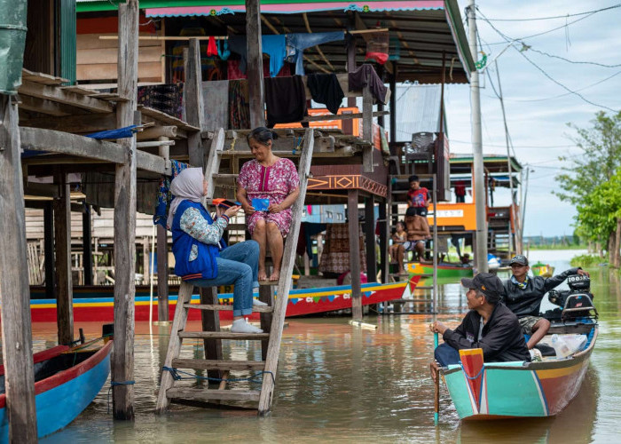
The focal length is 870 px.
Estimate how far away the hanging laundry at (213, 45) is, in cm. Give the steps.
Edges: (210, 36), (212, 56)
Physical span ≈ 37.0 cm
Span in the image = sqrt((212 - 210)^2 + (56 - 36)^2) = 20 px
Depth = focal length * physical span / span in the image = 870 * 37.0 / 20 = 1609.5 cm
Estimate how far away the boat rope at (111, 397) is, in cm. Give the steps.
Edges: (132, 380), (108, 412)
Physical span ≈ 36.6 cm
Span in the image = sqrt((132 - 108)^2 + (412 - 380)^2) = 40 px
Depth = focal length * physical span / span in the image = 870 * 36.6 / 40 = 796.0 cm
